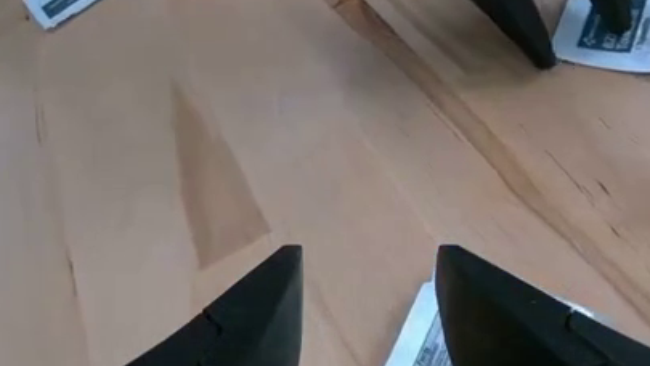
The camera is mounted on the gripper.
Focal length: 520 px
Say the depth of point (207,69). Tell me briefly.
About 26.4 cm from the camera.
So how far is point (299,177) from point (636,276)? Tell me briefly.
About 12.3 cm.
Let me know the depth of point (18,201). Tell me briefly.
Estimated at 24.9 cm.
